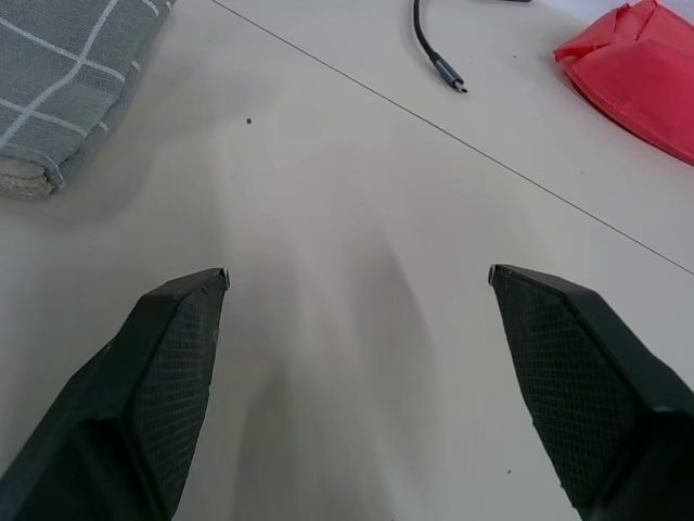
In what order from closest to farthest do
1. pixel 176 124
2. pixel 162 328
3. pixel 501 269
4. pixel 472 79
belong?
pixel 162 328
pixel 501 269
pixel 176 124
pixel 472 79

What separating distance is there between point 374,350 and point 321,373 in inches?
0.76

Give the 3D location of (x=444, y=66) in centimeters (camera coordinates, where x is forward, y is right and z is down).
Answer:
(24.3, 5.9, -11.1)

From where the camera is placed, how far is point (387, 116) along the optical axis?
8.17 inches

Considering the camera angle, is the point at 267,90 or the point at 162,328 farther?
the point at 267,90

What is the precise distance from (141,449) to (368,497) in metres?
0.068

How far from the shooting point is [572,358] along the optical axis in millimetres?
68

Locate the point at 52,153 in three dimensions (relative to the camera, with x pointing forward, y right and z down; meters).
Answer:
(0.115, -0.079, -0.029)

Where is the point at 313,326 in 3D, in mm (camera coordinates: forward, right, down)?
(130, -8, 20)

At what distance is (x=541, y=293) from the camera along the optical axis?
0.080 meters

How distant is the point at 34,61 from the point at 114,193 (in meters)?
0.043

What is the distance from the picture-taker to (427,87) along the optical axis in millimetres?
235

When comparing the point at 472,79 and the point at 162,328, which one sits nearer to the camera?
the point at 162,328

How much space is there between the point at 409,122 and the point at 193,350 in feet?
0.555

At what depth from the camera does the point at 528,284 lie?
85 mm

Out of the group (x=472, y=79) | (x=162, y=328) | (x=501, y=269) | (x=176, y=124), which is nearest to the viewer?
(x=162, y=328)

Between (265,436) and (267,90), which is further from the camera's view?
(267,90)

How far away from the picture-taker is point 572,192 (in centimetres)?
22.7

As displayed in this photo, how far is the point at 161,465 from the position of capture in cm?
6.4

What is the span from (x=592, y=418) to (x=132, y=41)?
164 millimetres

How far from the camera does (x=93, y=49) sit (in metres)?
0.131

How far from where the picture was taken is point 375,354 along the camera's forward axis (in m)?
0.131

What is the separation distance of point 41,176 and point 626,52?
13.77 inches
